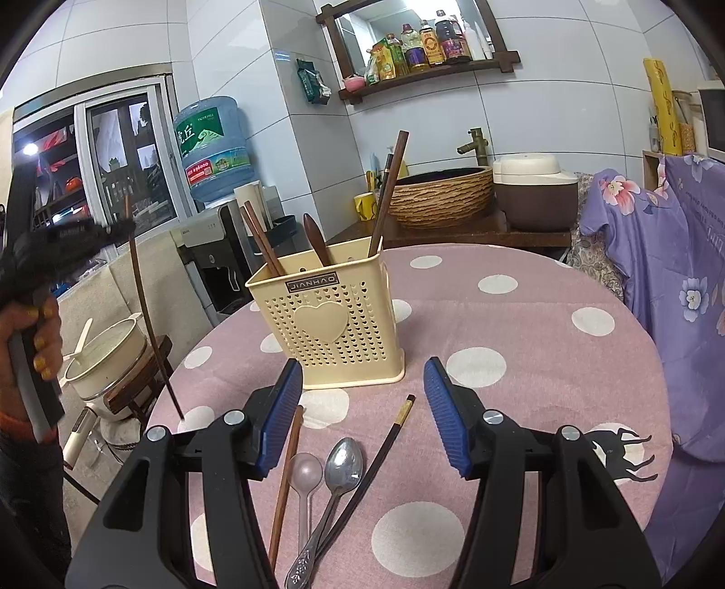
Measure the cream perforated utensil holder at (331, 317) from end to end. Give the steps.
Physical size ≈ 16.6 cm
Endpoints: (310, 250), (338, 386)
Size in pixels = √((338 - 310)² + (386 - 250)²) = 139 px
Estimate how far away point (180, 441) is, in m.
0.066
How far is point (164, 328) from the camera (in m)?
0.880
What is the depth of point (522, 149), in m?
0.846
